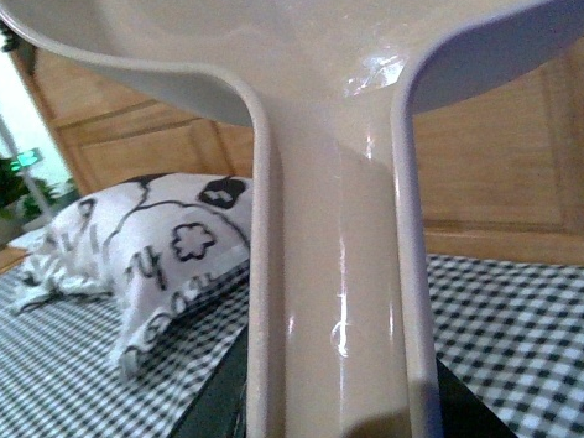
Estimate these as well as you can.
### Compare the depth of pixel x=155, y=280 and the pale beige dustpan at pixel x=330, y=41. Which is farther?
Pixel x=155, y=280.

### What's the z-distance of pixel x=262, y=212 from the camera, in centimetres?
9.0 cm.

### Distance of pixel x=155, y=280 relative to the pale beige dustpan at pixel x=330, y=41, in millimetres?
562 mm.

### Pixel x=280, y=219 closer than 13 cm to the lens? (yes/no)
Yes.

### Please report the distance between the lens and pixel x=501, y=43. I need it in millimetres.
95 mm.

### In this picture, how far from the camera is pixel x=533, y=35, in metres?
0.096 m.

